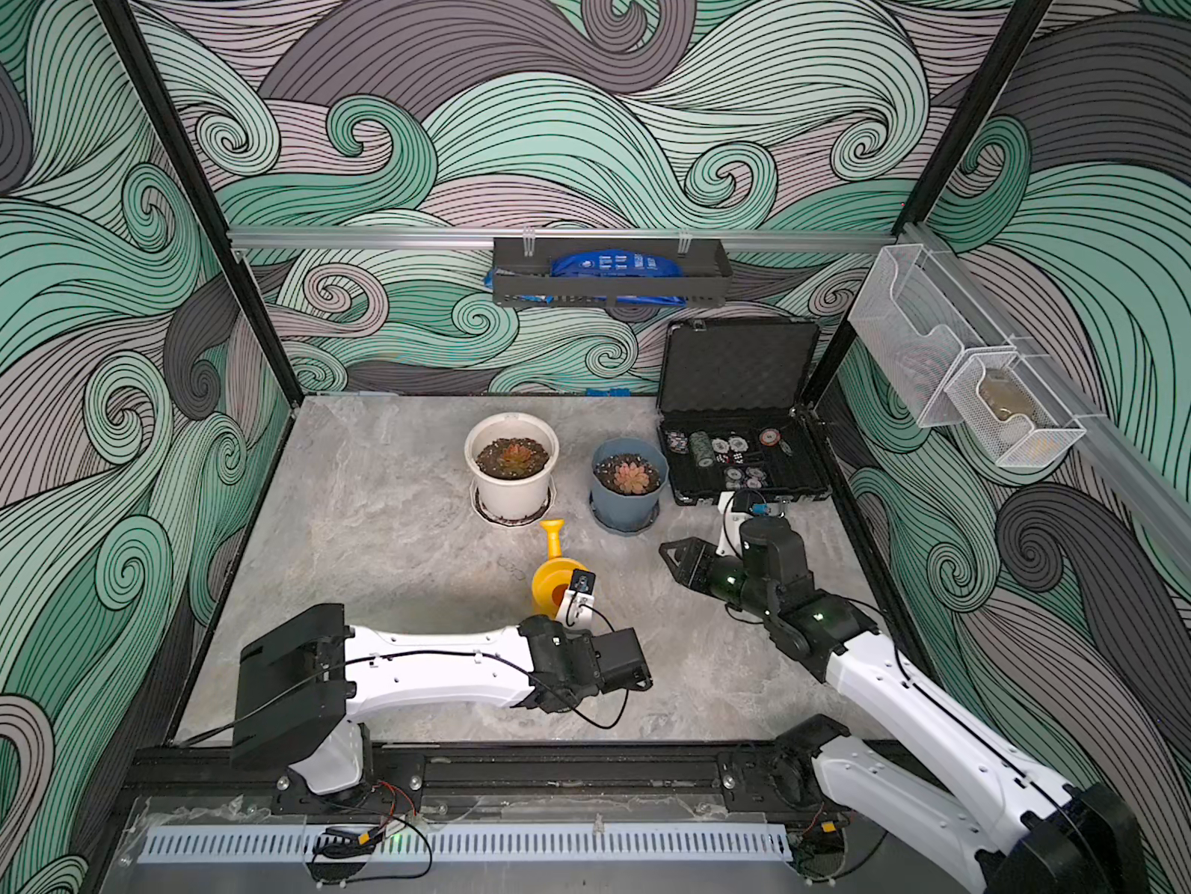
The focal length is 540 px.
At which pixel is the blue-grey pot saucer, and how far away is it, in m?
(654, 518), 1.024 m
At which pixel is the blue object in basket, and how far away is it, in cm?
(603, 263), 94.3 cm
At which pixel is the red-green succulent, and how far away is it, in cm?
(513, 458), 98.0 cm
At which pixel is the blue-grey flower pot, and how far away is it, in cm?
(621, 513), 98.2 cm
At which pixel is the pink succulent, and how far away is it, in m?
(625, 473), 0.965 m
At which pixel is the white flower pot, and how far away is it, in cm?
(512, 458), 98.0 cm
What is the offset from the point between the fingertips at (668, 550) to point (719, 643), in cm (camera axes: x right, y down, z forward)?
9.8, 16.3, 6.3
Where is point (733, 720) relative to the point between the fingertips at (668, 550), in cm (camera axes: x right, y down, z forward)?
9.3, 24.9, -1.3
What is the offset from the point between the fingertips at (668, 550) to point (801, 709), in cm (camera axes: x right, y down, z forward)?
19.7, 23.7, -0.4
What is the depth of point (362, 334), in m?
1.150
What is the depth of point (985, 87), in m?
0.780
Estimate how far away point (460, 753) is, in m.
0.781
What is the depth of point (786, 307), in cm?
110.4
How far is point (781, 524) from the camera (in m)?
0.635
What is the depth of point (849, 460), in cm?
114.3
